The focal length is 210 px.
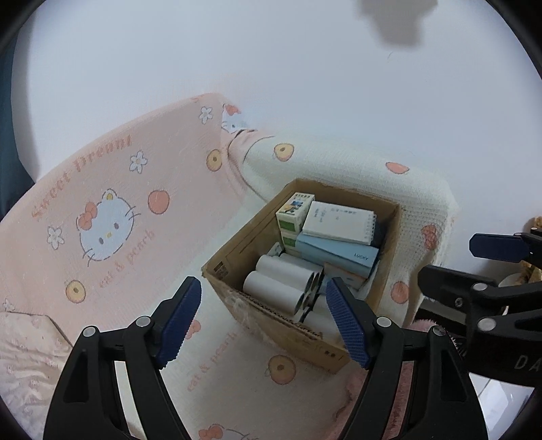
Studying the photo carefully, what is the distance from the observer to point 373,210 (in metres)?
0.390

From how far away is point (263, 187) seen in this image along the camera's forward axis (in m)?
0.587

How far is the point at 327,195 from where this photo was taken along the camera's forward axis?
1.452 ft

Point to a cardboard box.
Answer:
(268, 325)

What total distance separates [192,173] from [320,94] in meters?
0.427

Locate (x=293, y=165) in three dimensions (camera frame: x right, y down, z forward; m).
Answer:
(0.061, -0.142, 0.481)

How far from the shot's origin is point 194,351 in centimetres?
38.4

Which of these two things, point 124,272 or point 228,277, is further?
point 124,272

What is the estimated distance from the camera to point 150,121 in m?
0.462

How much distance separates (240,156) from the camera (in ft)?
1.844

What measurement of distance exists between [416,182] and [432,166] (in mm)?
150

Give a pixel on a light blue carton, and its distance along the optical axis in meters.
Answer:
[339,252], 0.358 meters

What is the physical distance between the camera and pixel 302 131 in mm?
556

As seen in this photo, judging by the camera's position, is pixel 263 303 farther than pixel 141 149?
No

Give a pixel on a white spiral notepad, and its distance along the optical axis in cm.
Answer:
(339,220), 39.3 cm

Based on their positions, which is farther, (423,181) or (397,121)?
(397,121)

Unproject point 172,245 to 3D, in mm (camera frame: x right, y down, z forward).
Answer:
(-267, 58, 540)

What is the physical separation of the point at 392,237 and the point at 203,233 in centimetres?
49.0

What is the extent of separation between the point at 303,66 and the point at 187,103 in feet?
1.180

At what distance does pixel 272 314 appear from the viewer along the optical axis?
240mm

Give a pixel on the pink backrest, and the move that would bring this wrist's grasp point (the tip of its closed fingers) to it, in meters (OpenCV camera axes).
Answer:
(102,210), offset (-0.429, -0.073, 0.282)
